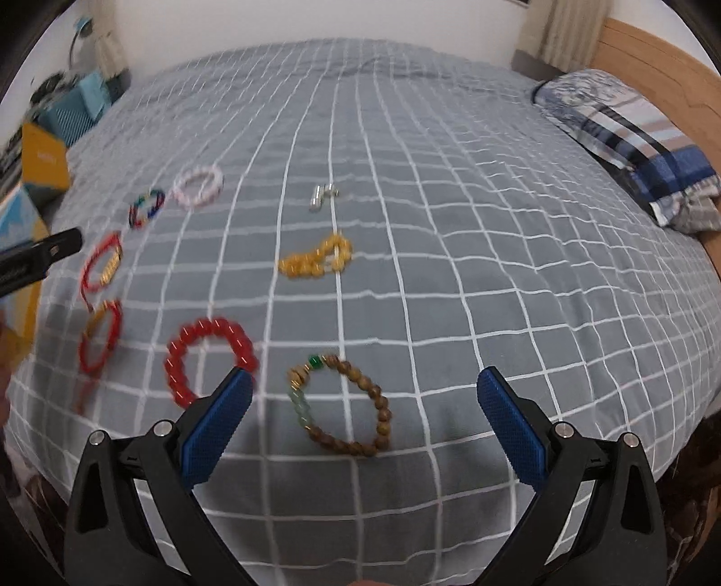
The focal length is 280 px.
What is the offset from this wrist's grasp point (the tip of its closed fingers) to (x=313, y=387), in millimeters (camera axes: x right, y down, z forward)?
(-34, 19, 28)

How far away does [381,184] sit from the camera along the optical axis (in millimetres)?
276

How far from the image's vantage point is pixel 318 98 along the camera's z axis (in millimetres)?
477

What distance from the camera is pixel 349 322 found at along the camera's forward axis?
0.615 ft

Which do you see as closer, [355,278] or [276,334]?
[276,334]

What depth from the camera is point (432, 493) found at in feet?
0.413

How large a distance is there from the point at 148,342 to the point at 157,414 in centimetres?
5.9

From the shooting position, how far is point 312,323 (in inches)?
7.27

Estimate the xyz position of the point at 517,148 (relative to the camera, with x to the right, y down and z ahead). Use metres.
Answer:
(0.265, -0.258, 0.391)

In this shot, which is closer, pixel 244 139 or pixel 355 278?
pixel 355 278

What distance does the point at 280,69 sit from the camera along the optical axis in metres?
0.609

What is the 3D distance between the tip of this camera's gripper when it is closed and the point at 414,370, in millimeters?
55

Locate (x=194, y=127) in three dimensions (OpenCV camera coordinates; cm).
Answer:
(-33.8, -32.3, 39.0)

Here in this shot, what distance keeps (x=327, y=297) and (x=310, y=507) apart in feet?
0.457

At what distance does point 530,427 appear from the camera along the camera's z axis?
0.219ft

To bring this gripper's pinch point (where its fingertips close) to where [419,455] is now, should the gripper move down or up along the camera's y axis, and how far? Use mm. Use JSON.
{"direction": "down", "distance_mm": 58}

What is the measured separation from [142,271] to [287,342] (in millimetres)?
167

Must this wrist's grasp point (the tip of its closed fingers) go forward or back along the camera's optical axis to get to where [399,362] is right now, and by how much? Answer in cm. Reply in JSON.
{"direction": "forward", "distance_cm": 4.7}

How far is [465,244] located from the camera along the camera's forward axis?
0.239 metres

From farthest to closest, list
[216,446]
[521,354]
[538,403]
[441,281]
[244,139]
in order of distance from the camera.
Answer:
[244,139]
[441,281]
[521,354]
[538,403]
[216,446]

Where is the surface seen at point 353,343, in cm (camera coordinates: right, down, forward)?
(-0.9, 3.2, 17.9)

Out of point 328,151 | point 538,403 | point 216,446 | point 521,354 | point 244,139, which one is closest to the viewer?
point 216,446

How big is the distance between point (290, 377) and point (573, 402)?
0.202 meters

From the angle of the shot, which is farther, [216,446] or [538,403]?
[538,403]

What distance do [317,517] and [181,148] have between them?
0.495 m

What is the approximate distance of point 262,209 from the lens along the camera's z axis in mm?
243

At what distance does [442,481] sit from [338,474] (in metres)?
0.060
